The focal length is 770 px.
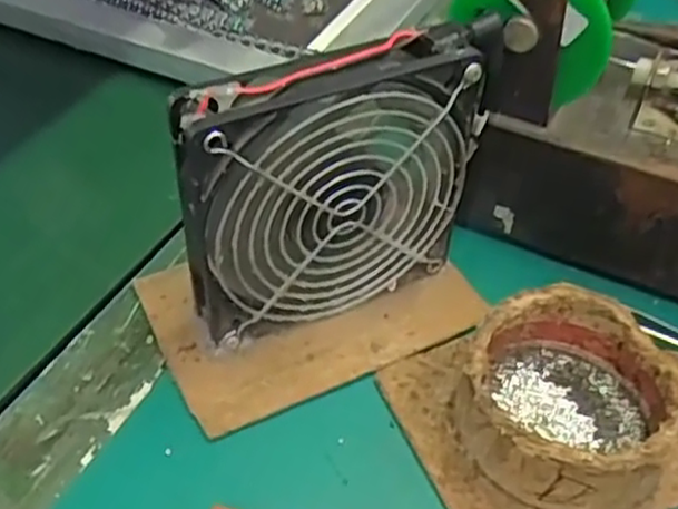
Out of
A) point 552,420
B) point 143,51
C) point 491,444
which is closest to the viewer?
point 491,444

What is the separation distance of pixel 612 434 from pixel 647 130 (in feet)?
0.453

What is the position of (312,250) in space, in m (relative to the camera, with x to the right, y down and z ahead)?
(-0.011, -0.002, 0.320)

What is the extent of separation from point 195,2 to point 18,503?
37.8cm

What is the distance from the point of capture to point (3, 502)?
29.0cm

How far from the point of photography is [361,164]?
0.982 feet

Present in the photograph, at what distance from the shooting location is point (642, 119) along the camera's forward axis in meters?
0.358

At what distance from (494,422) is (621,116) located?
171mm

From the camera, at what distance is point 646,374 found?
0.316m

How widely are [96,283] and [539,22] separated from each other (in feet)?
0.771

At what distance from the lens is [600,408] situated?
1.078ft

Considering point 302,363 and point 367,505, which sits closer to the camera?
point 367,505

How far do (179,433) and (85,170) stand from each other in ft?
0.631

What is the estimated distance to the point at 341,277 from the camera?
0.340 meters

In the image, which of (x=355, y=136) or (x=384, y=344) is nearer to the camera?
(x=355, y=136)

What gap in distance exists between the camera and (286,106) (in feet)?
0.875

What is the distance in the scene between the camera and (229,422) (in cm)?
31.5

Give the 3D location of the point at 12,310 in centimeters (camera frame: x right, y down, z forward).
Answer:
(-15.7, 2.7, 36.7)

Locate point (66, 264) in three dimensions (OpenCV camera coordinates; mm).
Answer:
(-138, 5, 387)

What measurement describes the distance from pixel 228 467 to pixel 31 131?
0.893 feet

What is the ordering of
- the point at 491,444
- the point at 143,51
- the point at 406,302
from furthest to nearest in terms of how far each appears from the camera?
the point at 143,51 → the point at 406,302 → the point at 491,444

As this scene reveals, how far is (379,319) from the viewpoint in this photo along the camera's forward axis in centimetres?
35.7

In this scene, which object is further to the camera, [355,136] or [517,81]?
[517,81]
